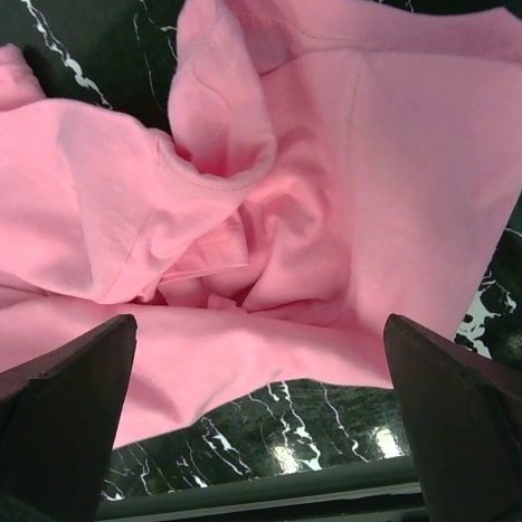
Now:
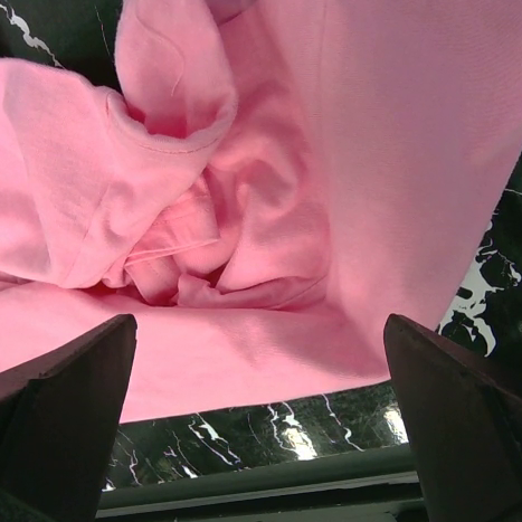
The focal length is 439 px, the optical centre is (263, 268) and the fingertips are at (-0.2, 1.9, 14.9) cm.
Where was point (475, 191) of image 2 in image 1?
[479, 231]
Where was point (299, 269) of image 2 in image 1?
[319, 292]
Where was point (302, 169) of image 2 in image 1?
[326, 204]
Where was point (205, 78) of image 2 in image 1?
[248, 127]
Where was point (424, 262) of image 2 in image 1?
[434, 290]
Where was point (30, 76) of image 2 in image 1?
[86, 116]
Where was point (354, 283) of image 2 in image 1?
[372, 305]
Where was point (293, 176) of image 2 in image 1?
[318, 210]
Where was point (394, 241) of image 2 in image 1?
[409, 271]
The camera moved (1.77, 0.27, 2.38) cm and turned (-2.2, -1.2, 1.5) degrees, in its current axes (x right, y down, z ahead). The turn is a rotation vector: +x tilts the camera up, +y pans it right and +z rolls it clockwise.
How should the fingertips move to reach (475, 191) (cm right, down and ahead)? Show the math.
Match in image 1: (479, 231)
Lens distortion: small
Without the rotation = (479, 231) rotated by (2.2, 1.2, -1.5) degrees = (490, 208)
Parallax in y = 208 - 191 = 17 px
Pixels from centre = 208 - 268 = -60 px
Depth = (focal length × move down - pixels from centre × move ahead) / parallax = (439 × 0.27 - (-60) × 2.38) / 17 = (118.53 - (-142.8)) / 17 = 261.33 / 17 = 15.4 cm
Right of the camera = (x - centre x) × depth / focal length = (475 - 263) × 15.4 / 439 = 7.4 cm
Down from the camera = (y - centre y) × depth / focal length = (191 - 268) × 15.4 / 439 = -2.7 cm
From the fingertips = (right, down, depth) - fingertips = (7.4, -2.7, 15.4) - (-0.2, 1.9, 14.9) = (7.6, -4.6, 0.5) cm
Would closing now pinch that exact spot? no
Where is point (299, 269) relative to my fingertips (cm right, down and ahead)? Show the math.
Match in image 1: (319, 292)
Lens distortion: small
Without the rotation = (319, 292) rotated by (2.2, 1.2, -1.5) degrees = (329, 274)
Parallax in x = 329 - 299 = 30 px
Pixels from centre = 329 - 263 = 66 px
Depth = (focal length × move right - pixels from centre × move ahead) / parallax = (439 × 1.77 - 66 × 2.38) / 30 = (777.03 - 157.08) / 30 = 619.95 / 30 = 20.7 cm
Right of the camera = (x - centre x) × depth / focal length = (299 - 263) × 20.7 / 439 = 1.7 cm
Down from the camera = (y - centre y) × depth / focal length = (269 - 268) × 20.7 / 439 = 0.0 cm
From the fingertips = (right, down, depth) - fingertips = (1.7, 0.0, 20.7) - (-0.2, 1.9, 14.9) = (1.9, -1.9, 5.8) cm
Would closing now pinch that exact spot? no
